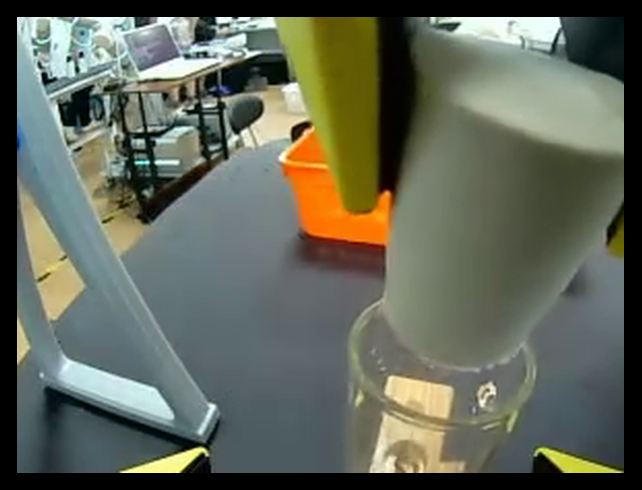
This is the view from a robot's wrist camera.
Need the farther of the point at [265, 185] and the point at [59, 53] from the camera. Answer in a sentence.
Of the point at [265, 185] and the point at [59, 53], the more remote from the camera is the point at [59, 53].
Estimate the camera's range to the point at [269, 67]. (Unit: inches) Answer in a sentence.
The range from the camera to the point at [269, 67] is 192.6 inches.
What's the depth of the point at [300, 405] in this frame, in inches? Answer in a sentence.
Measured from the camera, the point at [300, 405] is 11.2 inches away.
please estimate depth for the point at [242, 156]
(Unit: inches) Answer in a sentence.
The point at [242, 156] is at a depth of 26.9 inches.
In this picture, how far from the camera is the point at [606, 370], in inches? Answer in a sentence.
The z-distance from the camera to the point at [606, 370] is 11.0 inches.
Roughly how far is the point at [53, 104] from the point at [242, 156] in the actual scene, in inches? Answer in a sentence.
The point at [53, 104] and the point at [242, 156] sit about 97.4 inches from each other.
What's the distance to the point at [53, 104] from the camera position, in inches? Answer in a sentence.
From the viewpoint of this photo, the point at [53, 104] is 93.2 inches away.
